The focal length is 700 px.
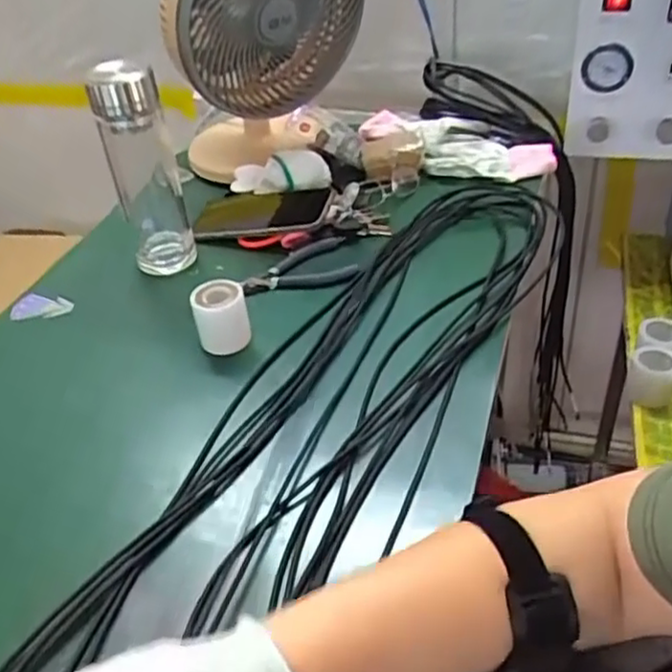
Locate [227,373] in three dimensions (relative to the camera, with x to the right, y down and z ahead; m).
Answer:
(-0.097, 0.034, 0.621)

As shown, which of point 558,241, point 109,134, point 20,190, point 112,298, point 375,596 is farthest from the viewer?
point 20,190

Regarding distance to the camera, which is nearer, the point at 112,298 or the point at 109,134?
the point at 109,134

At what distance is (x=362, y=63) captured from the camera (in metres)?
1.16

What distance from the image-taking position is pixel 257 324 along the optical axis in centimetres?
64.3

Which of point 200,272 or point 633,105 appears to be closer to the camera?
point 200,272

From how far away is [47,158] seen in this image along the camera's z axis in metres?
1.47

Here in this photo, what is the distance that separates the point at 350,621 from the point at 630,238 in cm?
89.9

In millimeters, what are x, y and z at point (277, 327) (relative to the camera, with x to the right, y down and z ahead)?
(-55, -8, 650)

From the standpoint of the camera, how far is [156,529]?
478 millimetres

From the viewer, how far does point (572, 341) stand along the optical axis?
53.43 inches

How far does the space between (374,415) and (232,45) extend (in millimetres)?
401

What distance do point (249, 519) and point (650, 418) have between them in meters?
0.48

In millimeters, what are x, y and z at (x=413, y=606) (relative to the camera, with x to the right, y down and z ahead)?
(40, 139, 359)

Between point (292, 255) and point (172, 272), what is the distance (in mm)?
127

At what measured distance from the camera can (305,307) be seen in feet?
2.21

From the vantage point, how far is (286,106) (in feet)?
2.72

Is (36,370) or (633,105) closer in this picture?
(36,370)

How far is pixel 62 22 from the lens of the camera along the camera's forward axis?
1191 millimetres

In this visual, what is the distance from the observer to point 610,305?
1.32 meters

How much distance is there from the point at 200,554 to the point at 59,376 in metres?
0.29

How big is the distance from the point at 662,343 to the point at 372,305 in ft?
1.19

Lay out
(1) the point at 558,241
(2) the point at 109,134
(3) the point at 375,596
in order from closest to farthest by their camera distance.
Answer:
(3) the point at 375,596 → (2) the point at 109,134 → (1) the point at 558,241
